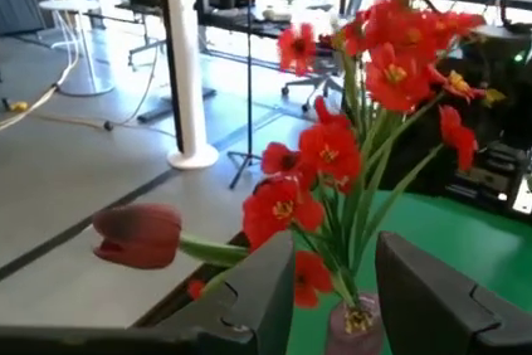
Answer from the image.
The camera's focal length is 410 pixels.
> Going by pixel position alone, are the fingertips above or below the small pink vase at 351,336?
Above.
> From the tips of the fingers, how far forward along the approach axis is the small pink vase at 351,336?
19.8 centimetres.
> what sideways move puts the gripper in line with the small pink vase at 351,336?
Right by 3.6 centimetres.
